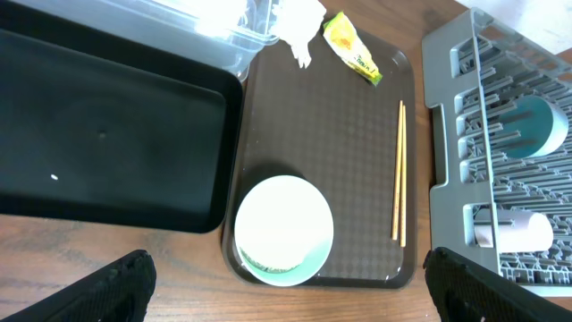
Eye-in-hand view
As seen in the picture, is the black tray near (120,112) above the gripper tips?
Yes.

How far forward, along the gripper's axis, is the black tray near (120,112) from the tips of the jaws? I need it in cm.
About 23.4 cm, forward only.

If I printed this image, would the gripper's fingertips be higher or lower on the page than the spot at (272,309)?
In the image, the gripper's fingertips appear higher than the spot at (272,309).

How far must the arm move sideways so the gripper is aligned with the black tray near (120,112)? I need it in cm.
From here, 18.4 cm left.

